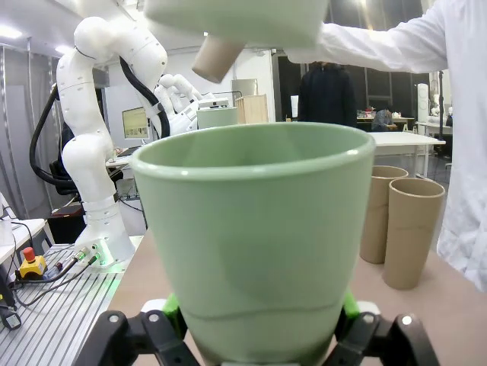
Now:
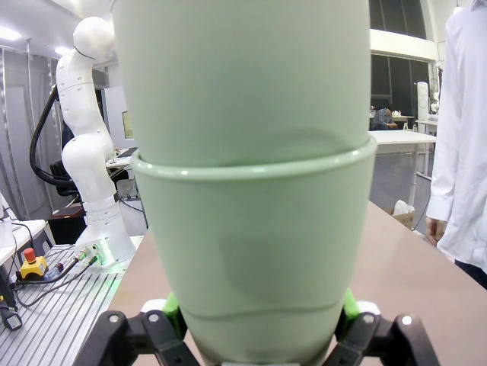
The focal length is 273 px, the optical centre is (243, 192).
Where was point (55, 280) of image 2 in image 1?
[55, 279]
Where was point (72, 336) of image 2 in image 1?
[71, 336]
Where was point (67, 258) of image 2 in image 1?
[66, 257]
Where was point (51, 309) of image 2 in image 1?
[50, 309]
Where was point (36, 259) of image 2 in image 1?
[36, 258]
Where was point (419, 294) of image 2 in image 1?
[418, 296]
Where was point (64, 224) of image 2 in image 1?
[63, 223]
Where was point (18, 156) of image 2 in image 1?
[18, 155]
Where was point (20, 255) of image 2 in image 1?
[20, 254]
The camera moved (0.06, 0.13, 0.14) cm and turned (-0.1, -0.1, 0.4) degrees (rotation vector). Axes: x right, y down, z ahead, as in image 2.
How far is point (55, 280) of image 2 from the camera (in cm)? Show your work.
Match in image 1: (55, 279)
Lens distortion: too large to triangulate
Depth by eye: about 64.6 cm
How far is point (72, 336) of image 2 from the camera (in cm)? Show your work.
Match in image 1: (71, 336)
Lens distortion: too large to triangulate
Depth by eye: about 47.1 cm
